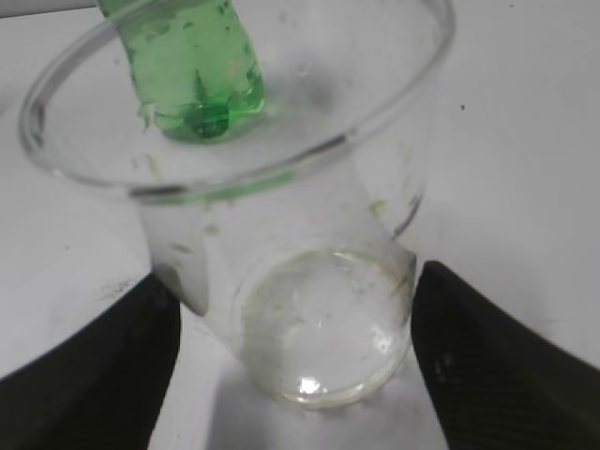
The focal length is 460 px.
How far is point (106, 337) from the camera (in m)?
0.084
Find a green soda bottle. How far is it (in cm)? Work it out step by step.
Position in the image: (197, 79)
Edges: (133, 84), (255, 54)
Span in pixels = sqrt((255 - 133)^2 + (84 - 54)^2) = 126 px
Physical span ≈ 5.6 cm
Depth = focal length * physical span / span in pixels = 460 * 5.6 / 126 = 20.4 cm
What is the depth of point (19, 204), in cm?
21.3
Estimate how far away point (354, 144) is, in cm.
19.5
